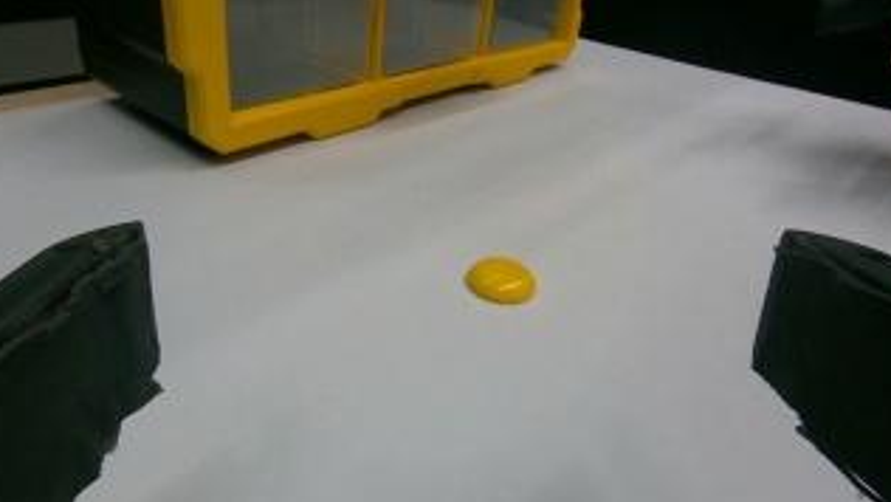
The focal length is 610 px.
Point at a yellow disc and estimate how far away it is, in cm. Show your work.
Pixel: (500, 277)
Edges: (466, 280), (534, 280)
Apparent span = 534 − 466 = 68 px
True span ≈ 2.9 cm
Depth = focal length × true span ÷ apparent span = 610 × 2.9 ÷ 68 = 26.0 cm
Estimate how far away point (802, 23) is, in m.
0.72
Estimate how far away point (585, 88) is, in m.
0.53
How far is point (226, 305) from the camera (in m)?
0.23
